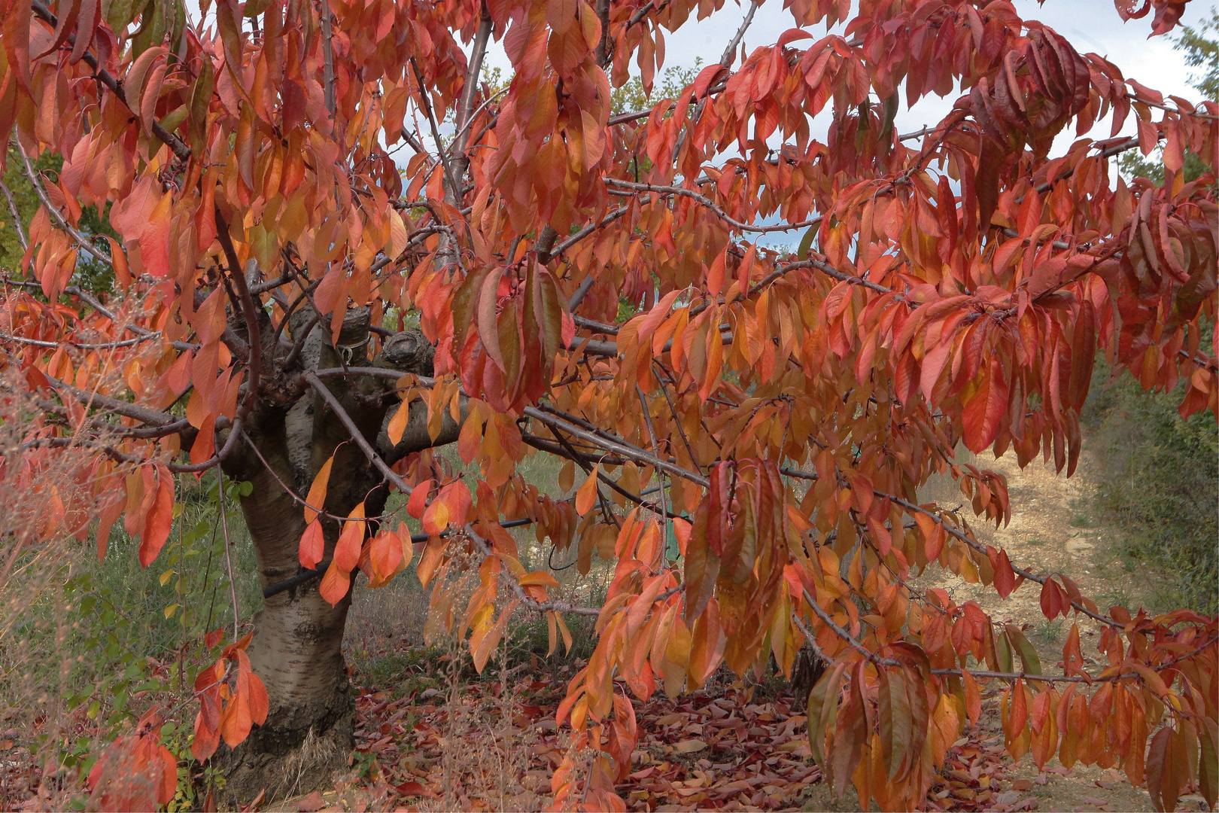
- farther target (the bare branch at (356, 432), the black irrigation hose): The black irrigation hose
- measured distance the black irrigation hose at (416, 537) to the bare branch at (356, 432): 1.6 feet
- the orange leaf at (157, 518) maximum length: 0.5 feet
